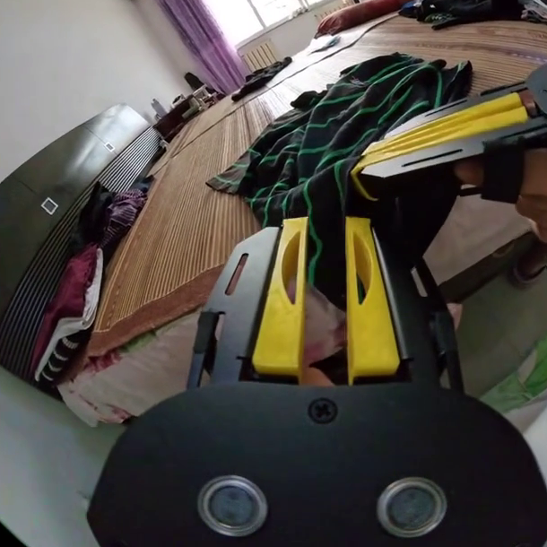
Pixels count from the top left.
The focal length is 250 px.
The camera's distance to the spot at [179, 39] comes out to 3.55 m.
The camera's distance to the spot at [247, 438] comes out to 0.05 m.
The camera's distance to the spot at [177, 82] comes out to 3.98 m.
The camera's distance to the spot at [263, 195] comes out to 0.54 m.
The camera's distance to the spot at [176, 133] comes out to 2.62 m.
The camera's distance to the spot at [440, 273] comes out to 0.38 m.
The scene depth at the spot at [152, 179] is 1.48 m.
